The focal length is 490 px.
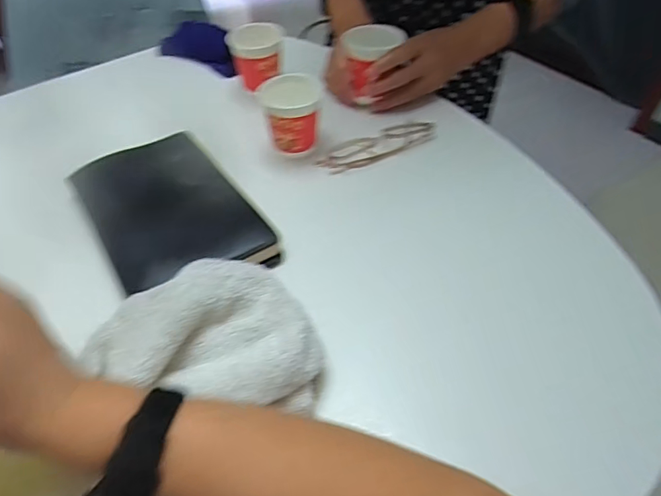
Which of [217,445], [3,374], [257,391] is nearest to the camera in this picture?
[3,374]

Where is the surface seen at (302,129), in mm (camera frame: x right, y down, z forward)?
(-32, -130, 533)

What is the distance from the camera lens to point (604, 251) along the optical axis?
1.508ft

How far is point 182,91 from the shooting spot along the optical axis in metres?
0.707

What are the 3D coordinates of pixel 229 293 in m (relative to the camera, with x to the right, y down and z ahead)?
(-0.075, 0.034, 0.353)

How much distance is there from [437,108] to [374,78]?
0.320ft

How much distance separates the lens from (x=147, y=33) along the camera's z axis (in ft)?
2.920

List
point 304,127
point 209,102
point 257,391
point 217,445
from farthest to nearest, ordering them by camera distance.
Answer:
point 209,102 > point 304,127 > point 257,391 > point 217,445

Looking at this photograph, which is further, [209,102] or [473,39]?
[209,102]

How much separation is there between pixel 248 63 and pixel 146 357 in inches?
16.76

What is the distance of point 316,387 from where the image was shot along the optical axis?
352 mm

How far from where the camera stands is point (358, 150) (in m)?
0.558

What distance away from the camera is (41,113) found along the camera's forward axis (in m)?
0.697

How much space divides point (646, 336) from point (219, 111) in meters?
0.574

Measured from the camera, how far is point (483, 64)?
0.979 m

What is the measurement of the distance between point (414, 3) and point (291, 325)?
767 mm

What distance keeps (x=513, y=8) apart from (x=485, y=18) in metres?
0.043

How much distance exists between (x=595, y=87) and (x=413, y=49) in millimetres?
2076

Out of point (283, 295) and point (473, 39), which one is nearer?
point (283, 295)

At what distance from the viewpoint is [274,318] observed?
0.353 meters

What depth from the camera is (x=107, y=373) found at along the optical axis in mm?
337

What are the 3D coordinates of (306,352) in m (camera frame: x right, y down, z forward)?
(-0.018, 0.074, 0.343)

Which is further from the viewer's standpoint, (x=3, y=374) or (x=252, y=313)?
(x=252, y=313)
